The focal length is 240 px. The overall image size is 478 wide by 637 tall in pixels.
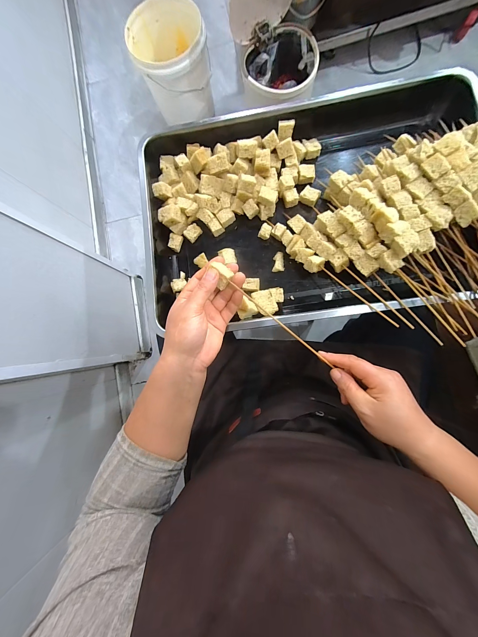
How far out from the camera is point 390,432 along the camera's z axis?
283mm

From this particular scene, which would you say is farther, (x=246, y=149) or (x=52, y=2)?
(x=52, y=2)

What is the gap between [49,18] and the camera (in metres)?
1.094

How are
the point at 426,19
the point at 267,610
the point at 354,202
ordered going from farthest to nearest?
the point at 426,19 > the point at 354,202 > the point at 267,610

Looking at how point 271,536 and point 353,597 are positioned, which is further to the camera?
point 271,536

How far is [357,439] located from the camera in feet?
1.090

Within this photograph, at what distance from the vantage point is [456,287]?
0.357 meters

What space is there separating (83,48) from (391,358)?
2.008 meters

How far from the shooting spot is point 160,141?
1.507 ft

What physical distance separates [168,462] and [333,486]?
0.198 metres

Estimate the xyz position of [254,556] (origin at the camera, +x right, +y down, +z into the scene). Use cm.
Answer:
(1.1, 16.9, 17.3)

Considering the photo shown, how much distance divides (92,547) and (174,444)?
0.374 ft

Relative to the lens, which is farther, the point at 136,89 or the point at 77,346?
the point at 136,89

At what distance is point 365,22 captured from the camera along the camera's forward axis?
1034mm

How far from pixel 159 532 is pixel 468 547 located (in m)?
0.247

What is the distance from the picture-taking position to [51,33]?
43.35 inches

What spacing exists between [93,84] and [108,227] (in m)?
0.768

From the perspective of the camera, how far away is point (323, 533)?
186 mm

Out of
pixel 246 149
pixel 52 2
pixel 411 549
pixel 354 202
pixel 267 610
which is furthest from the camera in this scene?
pixel 52 2

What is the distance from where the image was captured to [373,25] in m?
1.001

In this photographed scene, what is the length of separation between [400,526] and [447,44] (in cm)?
184.4

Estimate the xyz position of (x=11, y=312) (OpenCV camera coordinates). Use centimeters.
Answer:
(-48.6, -1.2, 52.1)

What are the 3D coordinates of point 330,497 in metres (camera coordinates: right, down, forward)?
(0.080, 0.156, 0.213)
